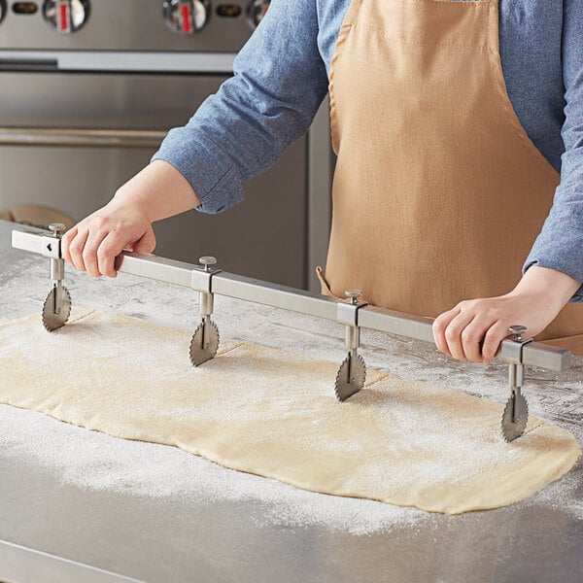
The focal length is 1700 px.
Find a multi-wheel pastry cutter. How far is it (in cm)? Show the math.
Pixel: (288, 301)
Opposite edges: (12, 243), (567, 367)
Apparent size = sqrt((567 - 12)^2 + (367 - 243)^2) = 569 px
Physical size: about 63.0 cm
Distance from the camera = focal length * physical size / apparent size = 1700 * 63.0 / 569 = 188.2 cm
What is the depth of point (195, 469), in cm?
170.3
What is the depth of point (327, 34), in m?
2.18
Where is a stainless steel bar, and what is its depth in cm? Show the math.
Pixel: (296, 300)
Opposite edges: (13, 234), (568, 362)
Apparent size = sqrt((568 - 13)^2 + (362 - 234)^2) = 570 px
Physical size: about 63.0 cm
Distance from the camera = focal length * physical size / apparent size = 1700 * 63.0 / 570 = 187.9 cm
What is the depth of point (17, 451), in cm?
173.5
